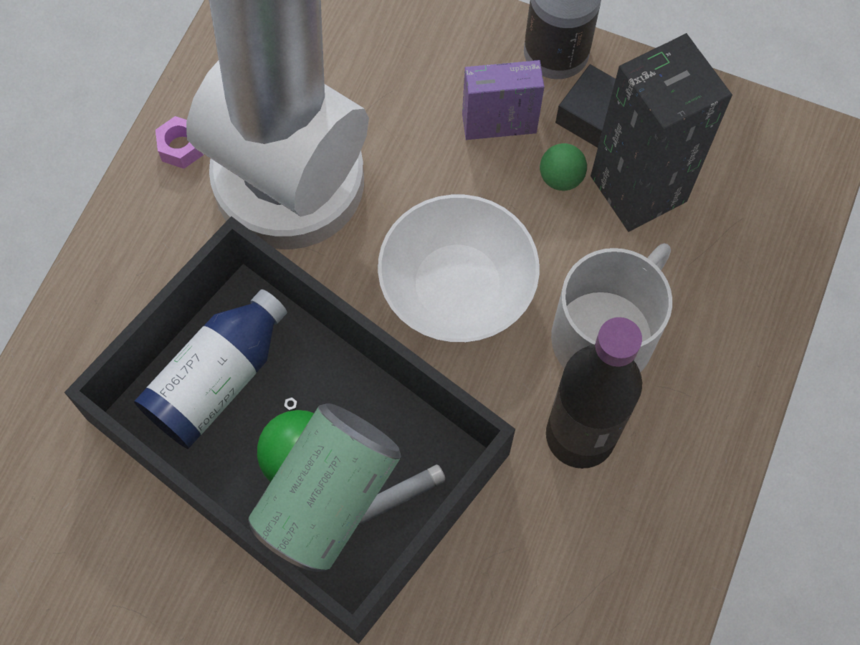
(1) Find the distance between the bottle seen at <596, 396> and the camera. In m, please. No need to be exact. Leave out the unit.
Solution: 0.93
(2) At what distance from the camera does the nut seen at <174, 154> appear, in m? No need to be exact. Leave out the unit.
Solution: 1.16
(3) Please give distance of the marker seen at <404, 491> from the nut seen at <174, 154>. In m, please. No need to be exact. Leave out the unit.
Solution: 0.38
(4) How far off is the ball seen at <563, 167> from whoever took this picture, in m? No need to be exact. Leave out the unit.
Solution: 1.14
